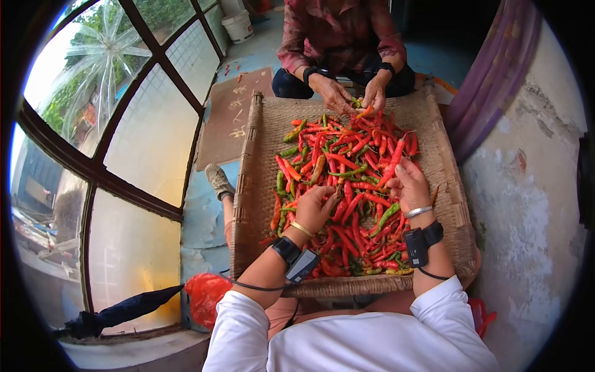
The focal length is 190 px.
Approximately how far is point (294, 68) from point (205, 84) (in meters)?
1.21

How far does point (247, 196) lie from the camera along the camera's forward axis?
18.14 inches

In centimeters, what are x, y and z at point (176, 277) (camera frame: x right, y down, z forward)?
(-65.3, 50.2, 74.2)

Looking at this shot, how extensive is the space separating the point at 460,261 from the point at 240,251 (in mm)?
509

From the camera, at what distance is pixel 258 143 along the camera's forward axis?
0.56 m

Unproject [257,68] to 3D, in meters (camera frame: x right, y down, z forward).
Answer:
(-0.379, -0.952, 1.381)

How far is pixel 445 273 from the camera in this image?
24.1 cm

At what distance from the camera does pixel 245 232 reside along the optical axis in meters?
0.42

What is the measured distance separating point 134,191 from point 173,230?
12.52 inches

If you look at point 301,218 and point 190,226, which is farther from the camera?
point 190,226

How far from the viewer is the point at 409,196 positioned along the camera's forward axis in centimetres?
30.3

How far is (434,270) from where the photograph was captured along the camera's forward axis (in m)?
0.25

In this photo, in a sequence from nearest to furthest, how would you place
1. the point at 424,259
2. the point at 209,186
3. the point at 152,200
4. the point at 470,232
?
the point at 424,259 < the point at 470,232 < the point at 152,200 < the point at 209,186

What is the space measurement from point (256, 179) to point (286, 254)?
0.24 meters

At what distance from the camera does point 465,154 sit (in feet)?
1.77

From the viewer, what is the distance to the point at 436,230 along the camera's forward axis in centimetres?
27.2

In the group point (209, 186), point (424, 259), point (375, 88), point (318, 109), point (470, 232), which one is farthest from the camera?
point (209, 186)

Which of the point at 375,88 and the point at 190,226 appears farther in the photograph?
the point at 190,226

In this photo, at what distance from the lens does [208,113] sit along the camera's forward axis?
4.017 feet

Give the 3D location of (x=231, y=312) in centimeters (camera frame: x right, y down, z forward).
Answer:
(-11.5, 21.7, 24.5)

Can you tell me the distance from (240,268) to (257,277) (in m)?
0.09

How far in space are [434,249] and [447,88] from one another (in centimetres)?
88.8

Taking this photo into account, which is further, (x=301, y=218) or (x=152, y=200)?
(x=152, y=200)
